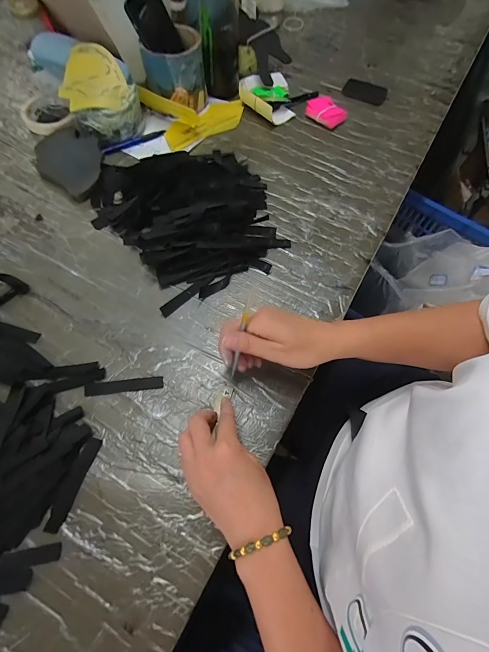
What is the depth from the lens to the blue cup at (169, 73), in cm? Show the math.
Edge pixels: (183, 24), (183, 105)
True size parallel to the image plane ≈ 14.9 cm
Apparent size = 105 − 24 = 81 px
Focal length ≈ 320 px
Distance from the camera = focal length × true size ÷ apparent size = 320 × 14.9 ÷ 81 = 58.9 cm
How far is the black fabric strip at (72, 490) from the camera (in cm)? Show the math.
Edge pixels: (94, 437), (48, 533)
True size parallel to the image plane ≈ 11.2 cm
Apparent size = √((94 − 48)² + (533 − 437)²) = 106 px
Distance from the camera = focal length × true size ÷ apparent size = 320 × 11.2 ÷ 106 = 33.8 cm
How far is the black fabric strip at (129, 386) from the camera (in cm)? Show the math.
Edge pixels: (84, 390), (163, 382)
True size parallel to the image plane ≈ 9.7 cm
Apparent size = √((163 − 84)² + (390 − 382)²) = 79 px
Distance from the camera = focal length × true size ÷ apparent size = 320 × 9.7 ÷ 79 = 39.3 cm
